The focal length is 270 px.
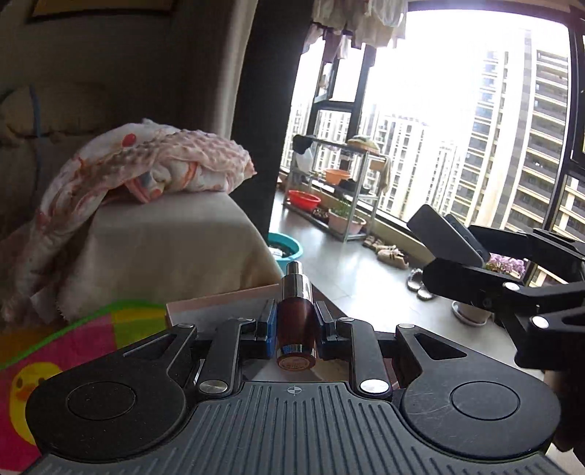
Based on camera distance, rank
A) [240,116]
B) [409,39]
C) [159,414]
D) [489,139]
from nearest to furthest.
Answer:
[159,414] < [240,116] < [489,139] < [409,39]

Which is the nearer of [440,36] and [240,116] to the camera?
[240,116]

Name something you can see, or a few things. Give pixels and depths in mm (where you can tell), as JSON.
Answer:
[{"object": "pink box", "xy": [223, 298], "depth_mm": 307}, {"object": "small dark-red bottle", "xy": [295, 329], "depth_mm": 120}, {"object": "play mat", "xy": [55, 347]}]

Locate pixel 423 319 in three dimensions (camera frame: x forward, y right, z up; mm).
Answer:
(1369, 737, -444)

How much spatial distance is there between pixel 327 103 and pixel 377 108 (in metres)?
0.597

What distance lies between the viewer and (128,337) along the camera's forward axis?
0.928ft

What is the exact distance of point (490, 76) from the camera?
144.2cm

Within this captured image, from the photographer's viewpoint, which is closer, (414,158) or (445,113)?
(445,113)

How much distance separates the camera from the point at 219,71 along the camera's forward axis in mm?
572

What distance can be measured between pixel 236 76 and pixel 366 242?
1.800 meters

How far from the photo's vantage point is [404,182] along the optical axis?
2.233 meters

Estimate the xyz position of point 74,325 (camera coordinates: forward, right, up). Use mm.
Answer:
(262, -289, -112)

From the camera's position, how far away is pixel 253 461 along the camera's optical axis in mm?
38

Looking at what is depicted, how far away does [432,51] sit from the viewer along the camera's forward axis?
5.725 feet

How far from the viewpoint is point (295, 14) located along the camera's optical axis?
0.754m

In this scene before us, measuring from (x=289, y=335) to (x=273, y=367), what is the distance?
201 millimetres

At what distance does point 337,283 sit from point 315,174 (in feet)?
4.243

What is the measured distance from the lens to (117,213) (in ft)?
1.040
